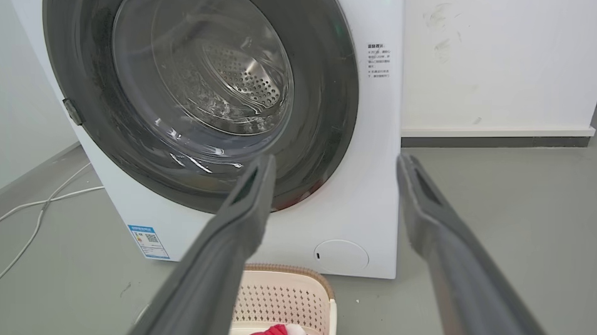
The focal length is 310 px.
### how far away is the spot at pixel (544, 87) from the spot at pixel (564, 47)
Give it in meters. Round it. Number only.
0.13

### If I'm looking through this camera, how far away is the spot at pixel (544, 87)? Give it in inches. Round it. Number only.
35

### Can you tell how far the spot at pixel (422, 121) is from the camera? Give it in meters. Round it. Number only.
1.05

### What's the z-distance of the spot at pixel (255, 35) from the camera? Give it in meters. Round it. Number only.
0.48

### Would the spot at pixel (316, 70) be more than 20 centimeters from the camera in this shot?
Yes.

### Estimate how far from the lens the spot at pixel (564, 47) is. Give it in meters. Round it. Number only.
0.81

